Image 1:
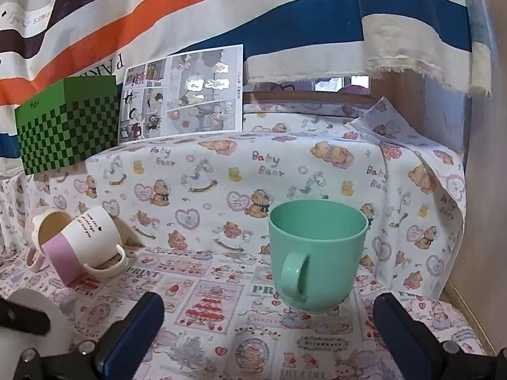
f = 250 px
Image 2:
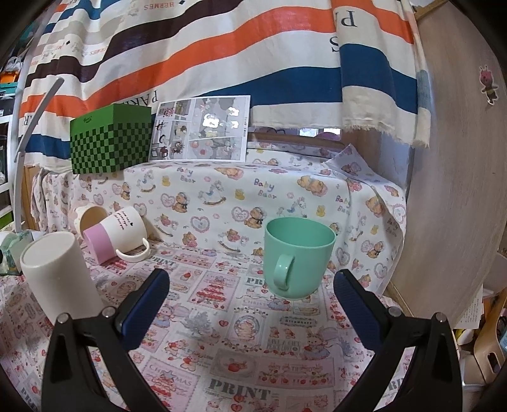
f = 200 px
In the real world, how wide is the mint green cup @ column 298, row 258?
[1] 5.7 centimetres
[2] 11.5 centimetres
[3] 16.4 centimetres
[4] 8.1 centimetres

4

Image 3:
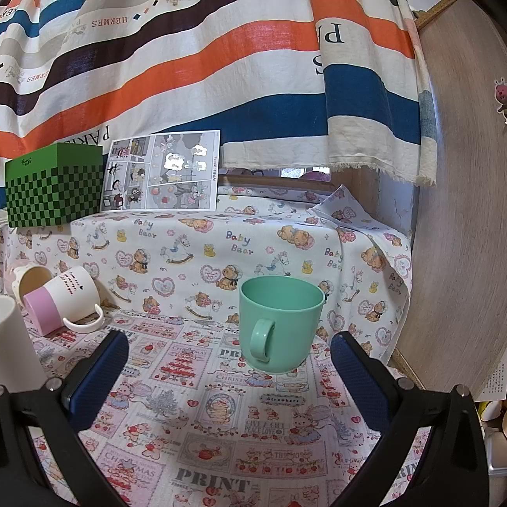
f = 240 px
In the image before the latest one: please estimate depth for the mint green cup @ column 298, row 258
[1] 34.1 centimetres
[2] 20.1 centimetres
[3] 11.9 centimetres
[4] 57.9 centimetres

2

